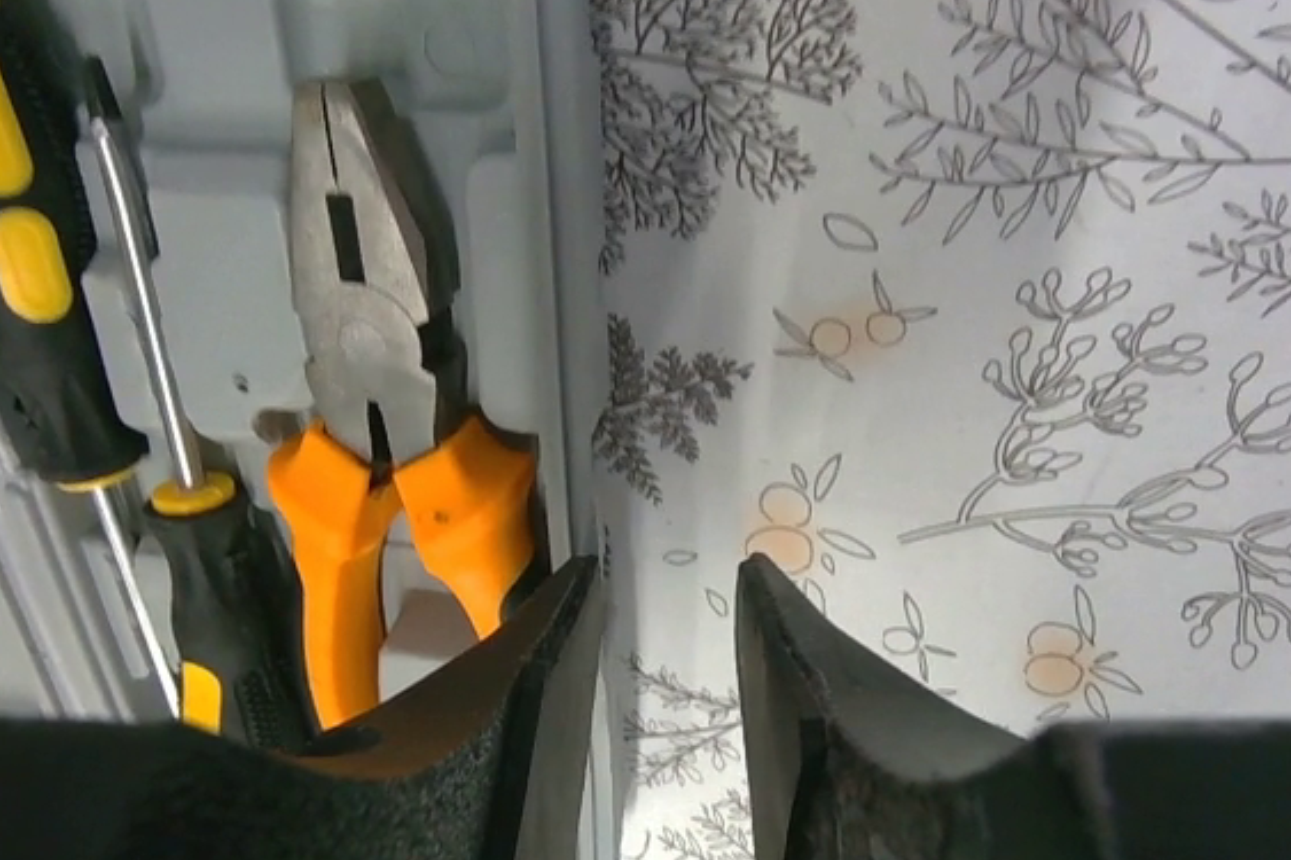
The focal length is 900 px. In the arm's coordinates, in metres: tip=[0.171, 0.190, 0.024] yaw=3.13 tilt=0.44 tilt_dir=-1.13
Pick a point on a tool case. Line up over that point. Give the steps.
Tool case: pixel (212, 5)
Where the gripper would land: (691, 508)
Offset right in the picture ~ -0.072 m
Offset up in the picture ~ 0.085 m
Picture right, in the arm's axes = (cos(yaw), sin(yaw)) = (cos(3.13), sin(3.13)) = (-1.000, 0.012)
Picture up, in the arm's axes = (-sin(yaw), cos(yaw)) = (-0.012, -1.000)
Move = offset right * picture right + offset up * picture up = -0.072 * (-1.000, 0.012) + 0.085 * (-0.012, -1.000) = (0.071, -0.086) m
Target = tip + move = (0.171, 0.190) + (0.071, -0.086) = (0.242, 0.104) m
Length of the move = sqrt(0.071**2 + (-0.086)**2) = 0.112 m
Already lined up (within 0.02 m)? 0.112 >= 0.02, so no
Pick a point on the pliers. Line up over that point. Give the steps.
Pliers: pixel (395, 441)
Where the gripper would land: (691, 508)
Offset right in the picture ~ -0.046 m
Offset up in the picture ~ 0.019 m
Picture right, in the arm's axes = (cos(yaw), sin(yaw)) = (cos(3.13), sin(3.13)) = (-1.000, 0.012)
Picture up, in the arm's axes = (-sin(yaw), cos(yaw)) = (-0.012, -1.000)
Move = offset right * picture right + offset up * picture up = -0.046 * (-1.000, 0.012) + 0.019 * (-0.012, -1.000) = (0.046, -0.020) m
Target = tip + move = (0.171, 0.190) + (0.046, -0.020) = (0.217, 0.170) m
Length of the move = sqrt(0.046**2 + (-0.020)**2) = 0.050 m
Already lined up (within 0.02 m)? 0.050 >= 0.02, so no
